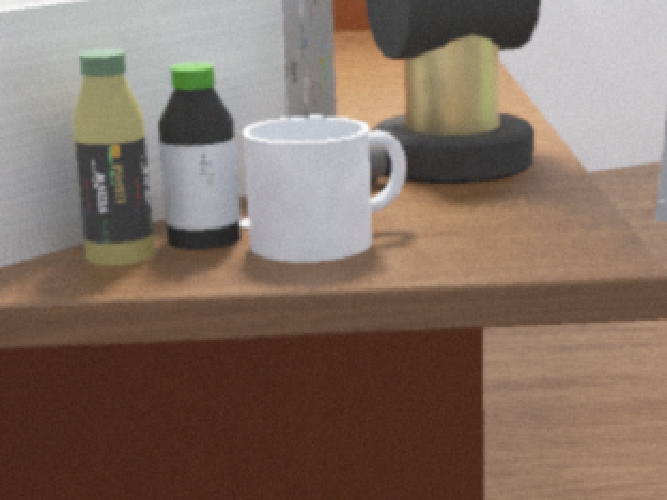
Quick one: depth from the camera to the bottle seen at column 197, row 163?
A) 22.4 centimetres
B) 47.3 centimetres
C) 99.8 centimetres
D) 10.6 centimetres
C) 99.8 centimetres
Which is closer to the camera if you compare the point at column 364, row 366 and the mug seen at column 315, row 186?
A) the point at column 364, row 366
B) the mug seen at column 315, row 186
B) the mug seen at column 315, row 186
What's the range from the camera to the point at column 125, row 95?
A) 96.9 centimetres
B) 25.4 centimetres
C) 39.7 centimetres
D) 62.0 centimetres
A) 96.9 centimetres
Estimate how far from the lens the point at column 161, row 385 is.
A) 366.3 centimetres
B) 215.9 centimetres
B) 215.9 centimetres
